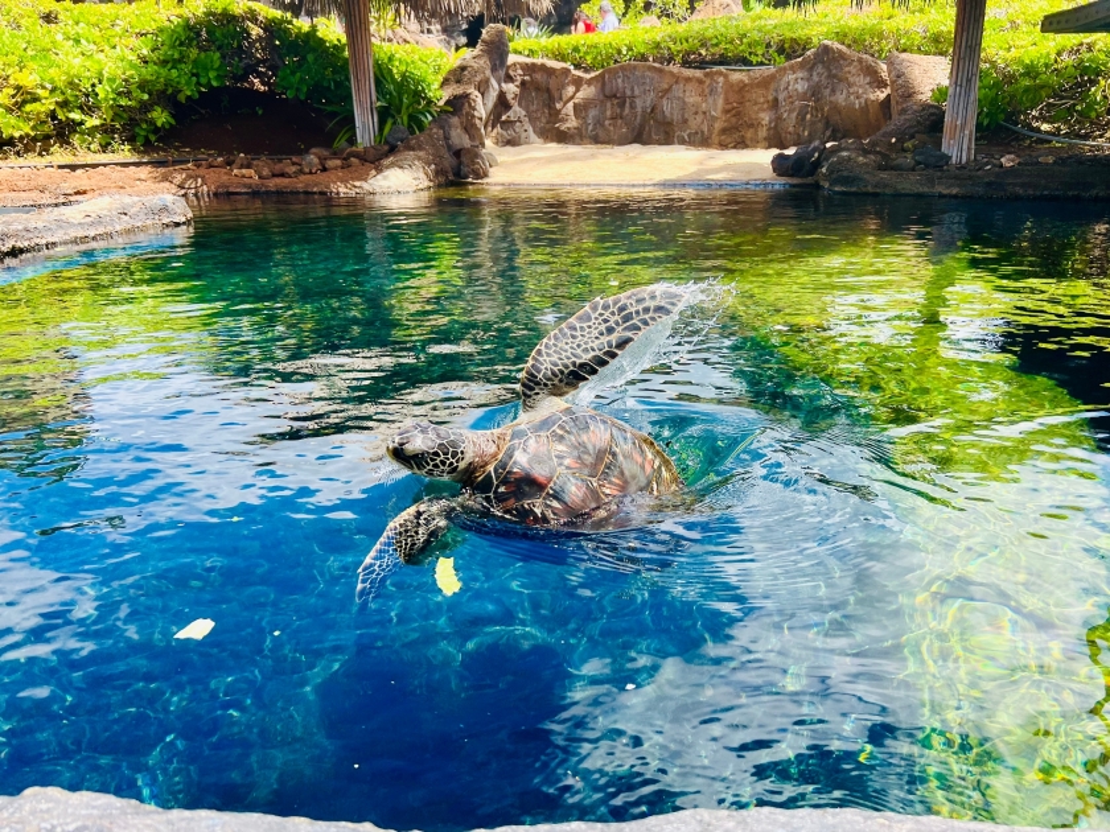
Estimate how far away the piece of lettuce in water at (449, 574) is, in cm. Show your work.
Endpoints: (440, 557), (452, 595)
Physical size ~ 15.8 cm
Size in pixels = sqrt((452 - 440)**2 + (595 - 557)**2) = 40 px
Focal length ~ 860 px
Distance = focal length * physical size / size in pixels = 860 * 15.8 / 40 = 339.7 cm
